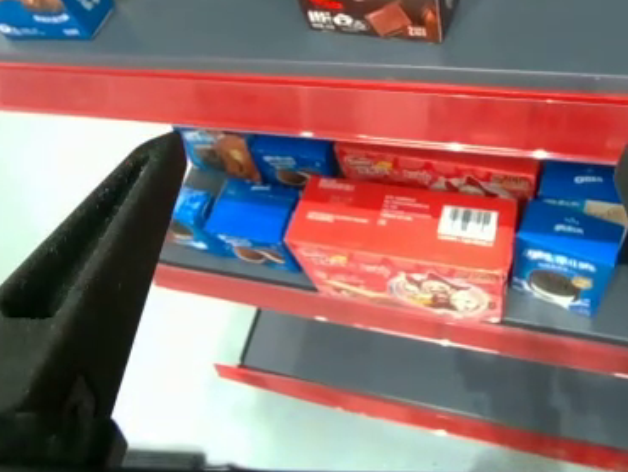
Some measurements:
**What would the red carton at <396, 247> measure tip to tip? Tell me briefly.**
237 millimeters or so.

